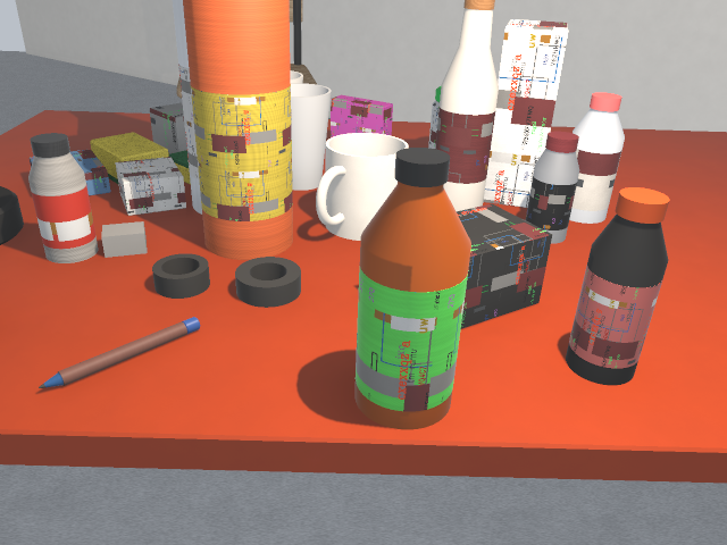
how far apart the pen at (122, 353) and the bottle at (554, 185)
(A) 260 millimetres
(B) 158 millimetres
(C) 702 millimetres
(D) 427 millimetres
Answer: D
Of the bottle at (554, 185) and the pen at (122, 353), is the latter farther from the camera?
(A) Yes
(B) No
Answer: B
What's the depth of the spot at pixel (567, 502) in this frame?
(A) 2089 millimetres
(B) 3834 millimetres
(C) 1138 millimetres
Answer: C
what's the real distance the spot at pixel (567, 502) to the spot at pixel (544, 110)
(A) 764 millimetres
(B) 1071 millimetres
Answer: A
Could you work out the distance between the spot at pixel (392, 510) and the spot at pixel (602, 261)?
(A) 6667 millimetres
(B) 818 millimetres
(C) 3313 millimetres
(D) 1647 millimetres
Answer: B
